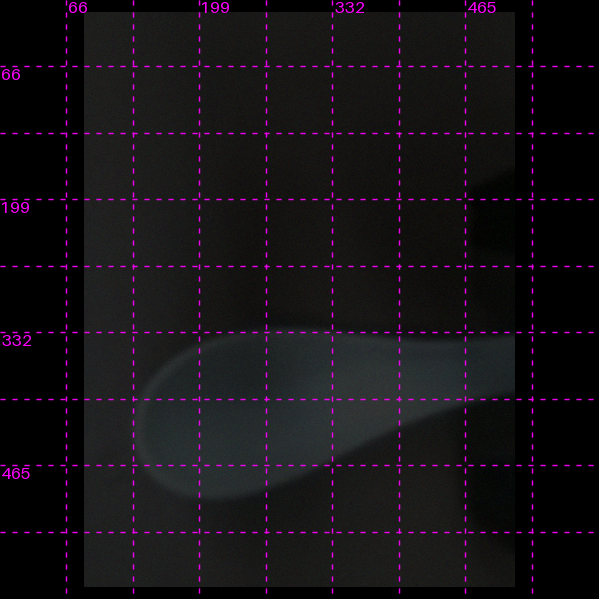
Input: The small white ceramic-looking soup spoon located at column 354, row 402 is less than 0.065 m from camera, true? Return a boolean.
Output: false
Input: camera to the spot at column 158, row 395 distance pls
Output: 0.144 m
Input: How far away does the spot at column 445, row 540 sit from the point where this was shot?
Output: 0.163 m
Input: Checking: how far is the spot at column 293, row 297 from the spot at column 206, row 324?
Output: 0.022 m
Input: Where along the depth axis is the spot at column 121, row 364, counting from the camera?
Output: 0.148 m
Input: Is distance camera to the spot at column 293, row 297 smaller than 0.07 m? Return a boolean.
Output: false
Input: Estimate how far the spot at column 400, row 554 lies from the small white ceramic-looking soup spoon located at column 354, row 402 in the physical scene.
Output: 0.043 m
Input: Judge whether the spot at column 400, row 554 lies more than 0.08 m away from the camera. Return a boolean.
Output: true
